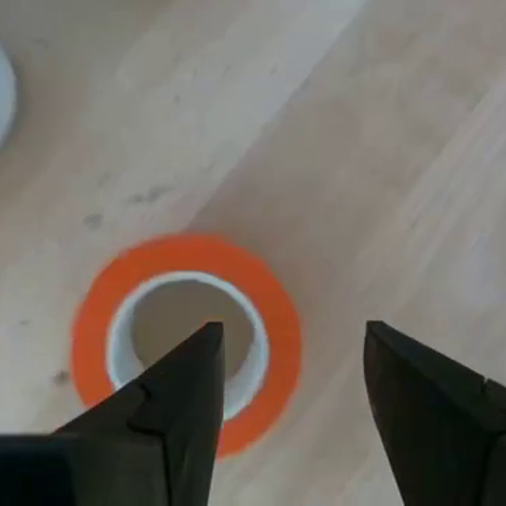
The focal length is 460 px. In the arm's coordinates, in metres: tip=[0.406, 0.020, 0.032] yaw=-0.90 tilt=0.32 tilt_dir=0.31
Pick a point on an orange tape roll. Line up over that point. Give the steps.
Orange tape roll: pixel (184, 257)
Spot straight below the gripper: (280, 325)
Gap right in the image ≈ -0.026 m
Gap up in the image ≈ 0.019 m
Image right, in the arm's axes = (cos(yaw), sin(yaw)) = (cos(-0.90), sin(-0.90)) = (0.622, -0.783)
Image up, in the arm's axes = (-sin(yaw), cos(yaw)) = (0.783, 0.622)
Move = gap right × image right + gap up × image up = -0.026 × (0.622, -0.783) + 0.019 × (0.783, 0.622) = (-0.001, 0.032) m
Target = tip + move = (0.406, 0.020) + (-0.001, 0.032) = (0.405, 0.052) m
Distance to move = √((-0.001)² + 0.032²) = 0.032 m
Lined up before moving (within 0.02 m)? 0.032 ≥ 0.02, so no
